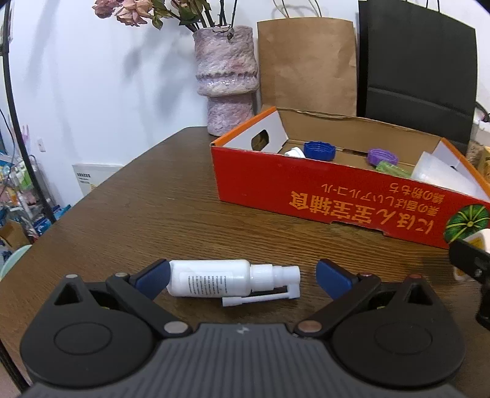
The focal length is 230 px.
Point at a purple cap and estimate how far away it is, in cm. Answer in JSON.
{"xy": [375, 155], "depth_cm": 32.3}
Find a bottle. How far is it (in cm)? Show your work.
Position in the image: (233, 279)
Opposite edges: (233, 259), (233, 305)
Span in the image = 305 − 259 = 46 px
Physical span ≈ 3.3 cm
Depth = focal length × physical span / span in the image = 230 × 3.3 / 46 = 16.5 cm
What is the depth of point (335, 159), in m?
0.361
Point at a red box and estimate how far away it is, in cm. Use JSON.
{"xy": [344, 189], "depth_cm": 19.6}
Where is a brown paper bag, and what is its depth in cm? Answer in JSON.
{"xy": [307, 57], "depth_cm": 37.6}
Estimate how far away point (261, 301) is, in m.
0.161
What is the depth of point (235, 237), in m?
0.224
